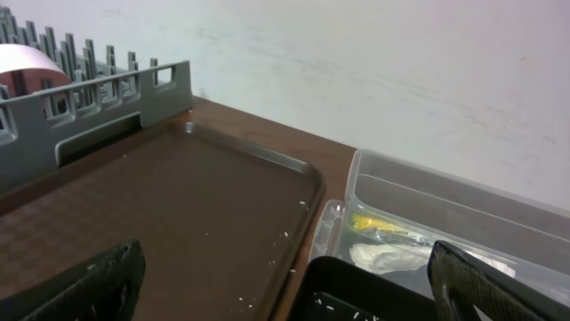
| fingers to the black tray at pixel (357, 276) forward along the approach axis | 13.2 cm |
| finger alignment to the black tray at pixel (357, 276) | 7.1 cm right / 14.5 cm down |
